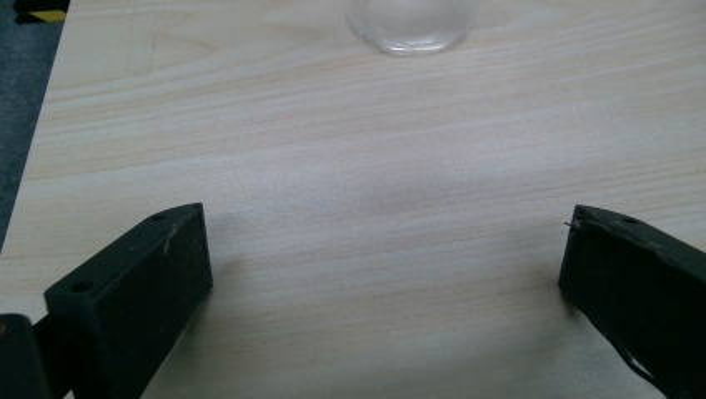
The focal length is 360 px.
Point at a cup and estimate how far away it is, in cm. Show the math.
Location: (408, 27)
Endpoints: (352, 27), (468, 27)
Span in pixels = 468 − 352 = 116 px
Physical span ≈ 4.5 cm
Distance = focal length × physical span / span in pixels = 360 × 4.5 / 116 = 14.0 cm
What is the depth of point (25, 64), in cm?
100.1
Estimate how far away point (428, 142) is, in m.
0.116
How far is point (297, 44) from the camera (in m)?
0.137
